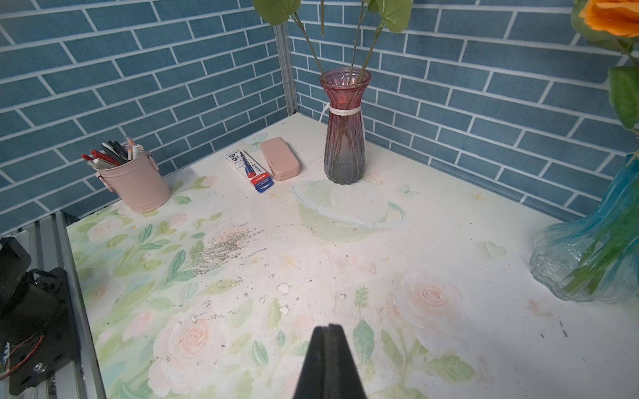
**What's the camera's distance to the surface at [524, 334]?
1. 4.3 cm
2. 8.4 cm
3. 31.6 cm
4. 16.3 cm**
3.

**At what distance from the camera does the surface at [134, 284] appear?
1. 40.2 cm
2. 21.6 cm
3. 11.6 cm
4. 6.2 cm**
1.

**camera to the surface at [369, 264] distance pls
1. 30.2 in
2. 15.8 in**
2.

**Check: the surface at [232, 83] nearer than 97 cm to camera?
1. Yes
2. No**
1.

